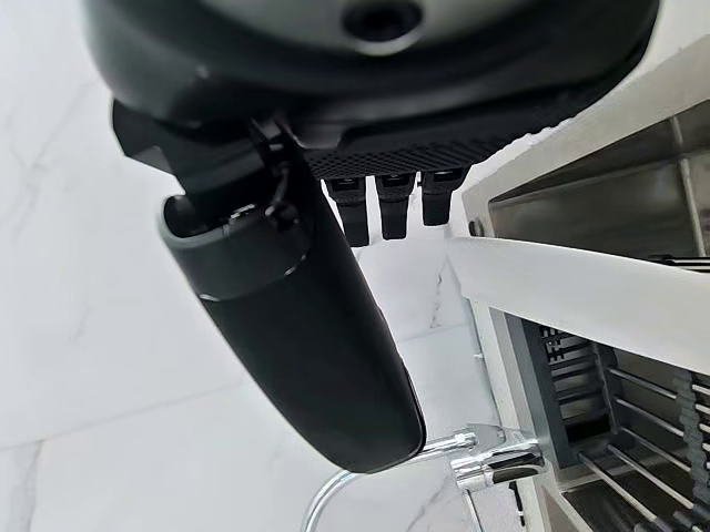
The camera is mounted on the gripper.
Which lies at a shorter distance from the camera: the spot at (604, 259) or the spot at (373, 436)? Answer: The spot at (373, 436)
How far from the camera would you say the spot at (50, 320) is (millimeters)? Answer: About 475 millimetres
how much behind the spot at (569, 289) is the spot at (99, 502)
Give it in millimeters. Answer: About 359 millimetres
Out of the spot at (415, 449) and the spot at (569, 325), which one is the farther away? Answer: The spot at (569, 325)
